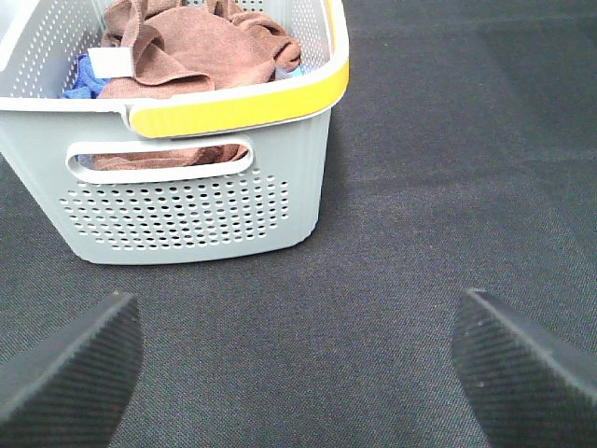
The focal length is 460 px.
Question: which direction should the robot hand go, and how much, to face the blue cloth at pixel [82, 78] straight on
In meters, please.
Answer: 0.213 metres to the left / 0.023 metres up

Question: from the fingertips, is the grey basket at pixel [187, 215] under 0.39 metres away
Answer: Yes

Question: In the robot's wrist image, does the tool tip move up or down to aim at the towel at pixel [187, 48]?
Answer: Up

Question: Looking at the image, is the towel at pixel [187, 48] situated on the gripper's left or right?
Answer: Left

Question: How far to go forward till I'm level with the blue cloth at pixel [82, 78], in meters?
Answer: About 0.391 metres

